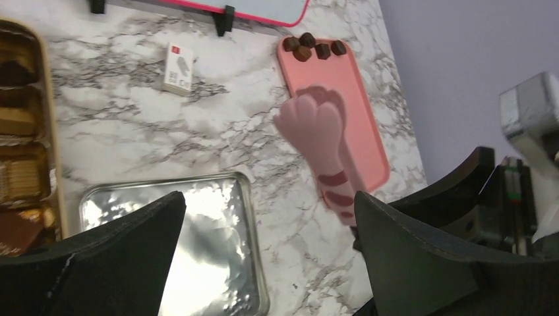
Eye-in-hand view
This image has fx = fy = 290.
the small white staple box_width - 2.9cm
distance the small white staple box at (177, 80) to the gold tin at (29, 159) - 16.0cm
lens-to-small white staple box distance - 32.6cm
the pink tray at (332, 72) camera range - 55.6cm
